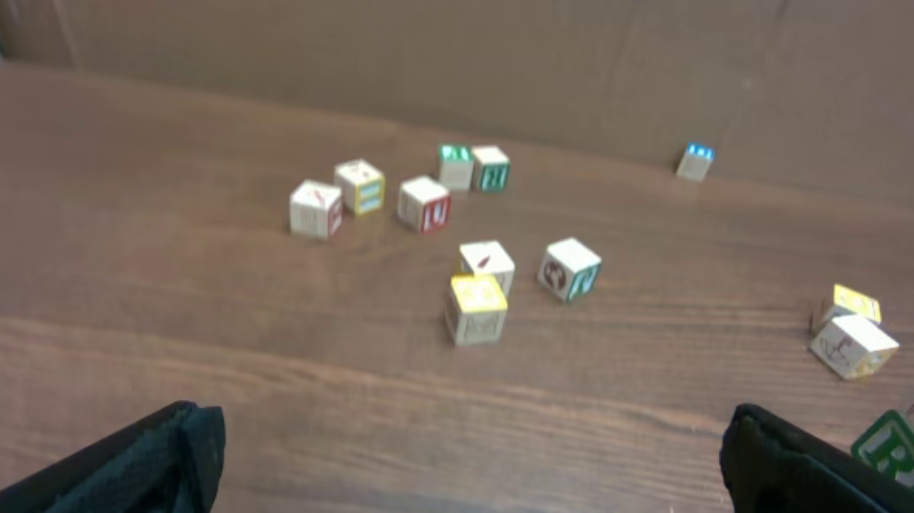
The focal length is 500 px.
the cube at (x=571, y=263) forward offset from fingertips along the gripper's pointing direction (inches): 10
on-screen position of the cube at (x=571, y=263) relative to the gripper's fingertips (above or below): above
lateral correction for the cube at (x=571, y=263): right
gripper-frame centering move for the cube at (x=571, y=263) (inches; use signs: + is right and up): [3, -4]
